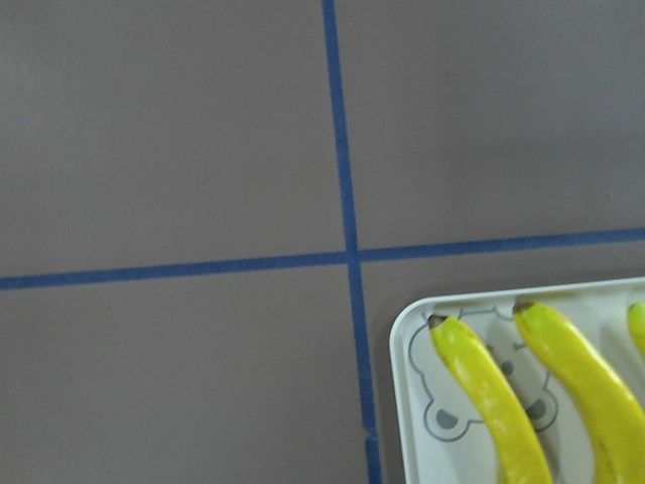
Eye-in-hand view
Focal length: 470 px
Given 10cm, is the spot at pixel (1, 340) nearer the camera than that? True or false?
False
From the camera, how far is the spot at pixel (466, 307)?
About 36.0cm
From the camera, how far is the spot at pixel (18, 461)?
About 34.7cm
How far does the camera sit from the spot at pixel (3, 354)?
About 35.3cm
Range to the spot at pixel (106, 459)?
About 34.9cm
